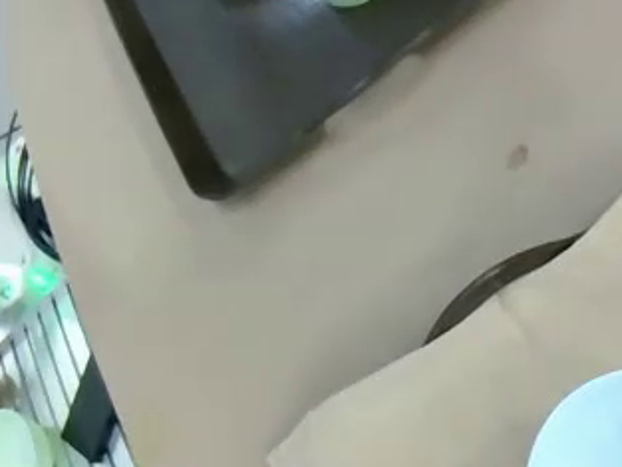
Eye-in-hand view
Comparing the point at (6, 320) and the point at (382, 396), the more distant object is the point at (6, 320).
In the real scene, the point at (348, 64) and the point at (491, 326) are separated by 217 mm, point to point.
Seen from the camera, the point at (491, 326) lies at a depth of 391 mm.
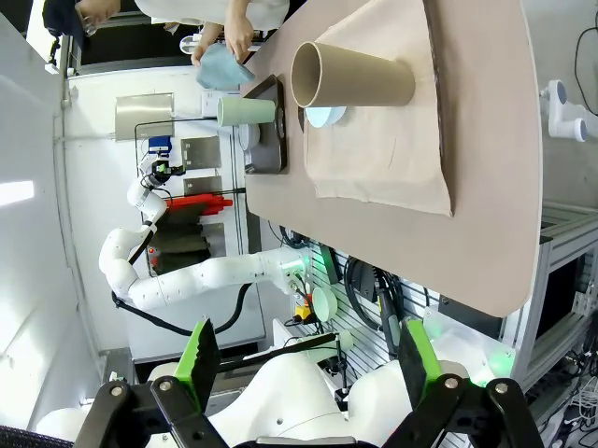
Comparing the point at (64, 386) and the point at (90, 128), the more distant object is the point at (90, 128).
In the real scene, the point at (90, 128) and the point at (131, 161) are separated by 760 mm, point to point.
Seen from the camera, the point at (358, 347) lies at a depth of 988 mm.
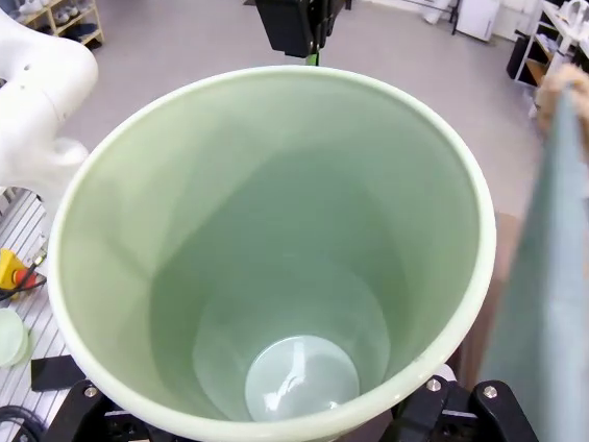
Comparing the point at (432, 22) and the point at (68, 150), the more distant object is the point at (432, 22).
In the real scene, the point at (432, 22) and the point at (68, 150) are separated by 3532 mm, point to point.
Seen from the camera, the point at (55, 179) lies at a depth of 471 mm.
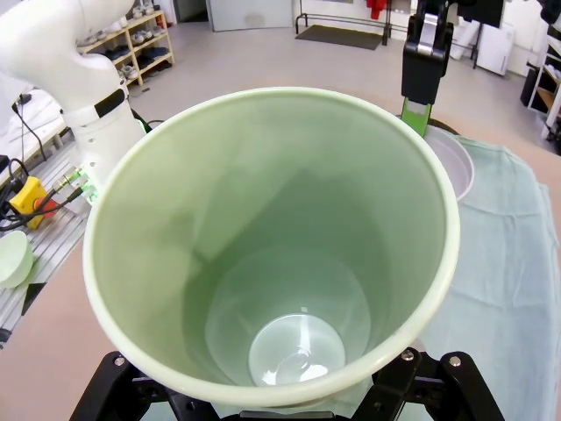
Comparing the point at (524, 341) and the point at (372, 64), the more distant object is the point at (372, 64).
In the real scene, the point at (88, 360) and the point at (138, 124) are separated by 429 mm, point to point.
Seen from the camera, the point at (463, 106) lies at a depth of 2079 mm.
